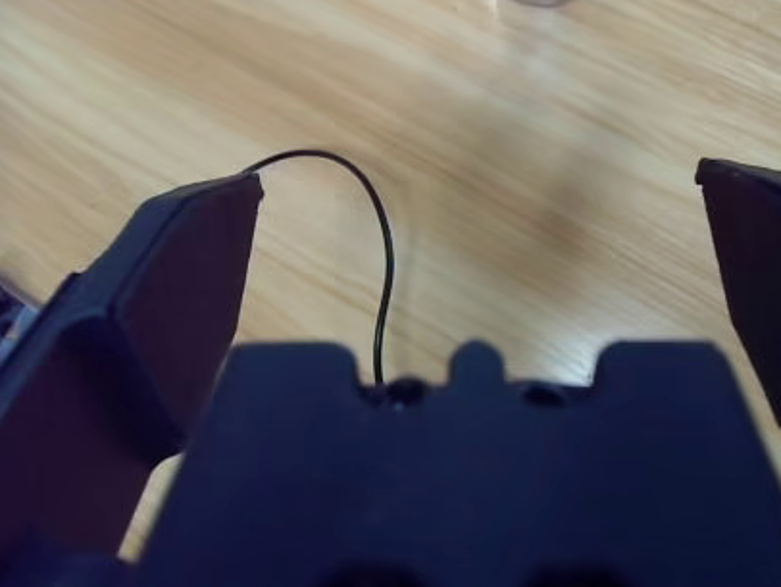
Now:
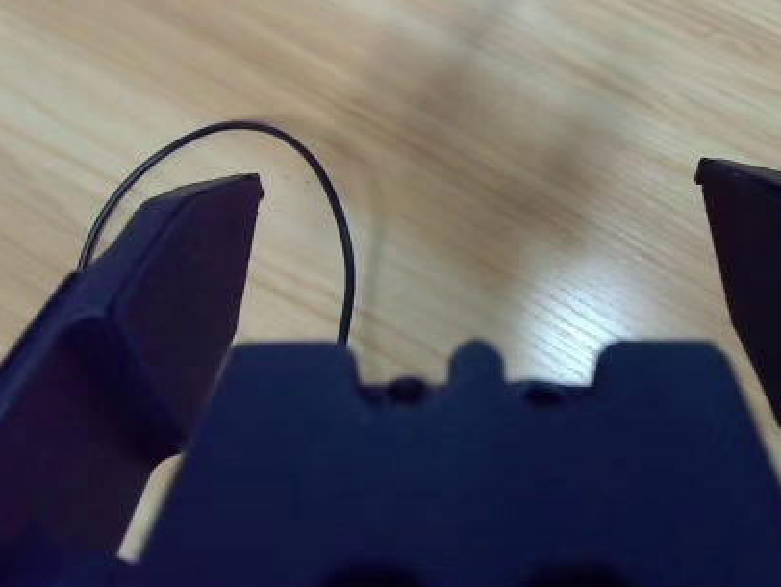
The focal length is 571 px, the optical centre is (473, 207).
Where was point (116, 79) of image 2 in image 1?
[206, 117]
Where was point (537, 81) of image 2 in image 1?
[545, 120]
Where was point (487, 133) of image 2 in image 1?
[504, 161]
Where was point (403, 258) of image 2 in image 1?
[432, 263]
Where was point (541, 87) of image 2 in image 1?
[548, 125]
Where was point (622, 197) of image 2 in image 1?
[615, 214]
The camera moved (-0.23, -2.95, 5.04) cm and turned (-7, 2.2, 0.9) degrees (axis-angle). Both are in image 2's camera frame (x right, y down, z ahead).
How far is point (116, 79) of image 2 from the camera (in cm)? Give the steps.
Same point in image 1: (206, 117)
Lens distortion: small
With the camera's turn undone = (206, 117) rotated by (7, -2.2, -0.9) degrees = (169, 46)
Parallax in x = 169 − 116 = 53 px
Pixels from centre = 169 − 473 = -304 px
Depth = (focal length × move right − pixels from centre × move ahead) / parallax = (571 × (-0.23) − (-304) × 5.04) / 53 = (-131.33 − (-1532.16)) / 53 = 1400.83 / 53 = 26.4 cm
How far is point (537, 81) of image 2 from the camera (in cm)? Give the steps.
Same point in image 1: (545, 120)
Lens distortion: small
With the camera's turn undone = (545, 120) rotated by (7, -2.2, -0.9) degrees = (522, 46)
Parallax in y = 46 − 81 = -35 px
Pixels from centre = 46 − 207 = -161 px
Depth = (focal length × move down − pixels from centre × move ahead) / parallax = (571 × (-2.95) − (-161) × 5.04) / (-35) = (-1684.45 − (-811.44)) / (-35) = -873.01 / (-35) = 24.9 cm
